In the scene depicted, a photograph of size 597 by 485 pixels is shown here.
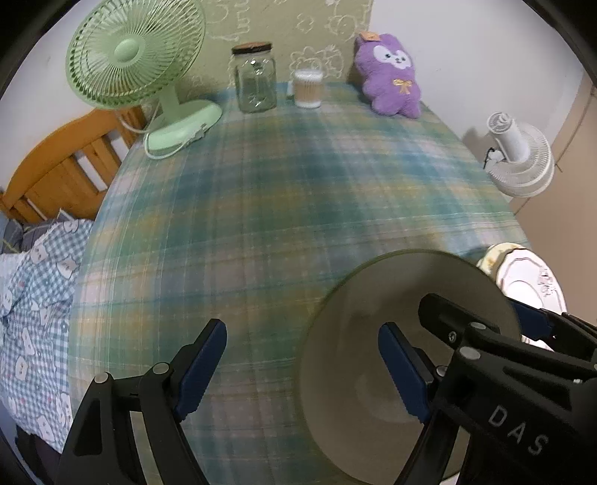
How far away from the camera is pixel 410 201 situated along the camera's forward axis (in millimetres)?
267

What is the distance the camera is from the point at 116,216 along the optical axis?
0.26m

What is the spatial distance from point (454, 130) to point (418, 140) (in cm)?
43.7

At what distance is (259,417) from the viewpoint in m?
0.16

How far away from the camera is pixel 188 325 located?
7.60 inches

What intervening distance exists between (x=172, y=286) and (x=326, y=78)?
551mm

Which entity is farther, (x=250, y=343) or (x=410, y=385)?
(x=250, y=343)

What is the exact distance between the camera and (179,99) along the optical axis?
401 millimetres

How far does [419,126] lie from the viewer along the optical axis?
1.216ft

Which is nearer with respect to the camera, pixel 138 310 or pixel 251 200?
pixel 138 310

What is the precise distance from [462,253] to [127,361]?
1.314ft

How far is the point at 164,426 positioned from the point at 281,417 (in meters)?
0.14

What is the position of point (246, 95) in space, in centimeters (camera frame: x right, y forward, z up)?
(-10.1, 33.3, 30.3)

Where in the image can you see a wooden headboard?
(56, 168)

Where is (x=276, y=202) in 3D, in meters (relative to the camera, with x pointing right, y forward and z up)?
(-0.029, 0.260, 0.067)

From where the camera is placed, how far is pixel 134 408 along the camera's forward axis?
5.5cm

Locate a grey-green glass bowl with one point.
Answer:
[366,328]

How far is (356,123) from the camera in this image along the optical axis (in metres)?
0.35

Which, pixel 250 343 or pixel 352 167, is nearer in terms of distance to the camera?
pixel 250 343
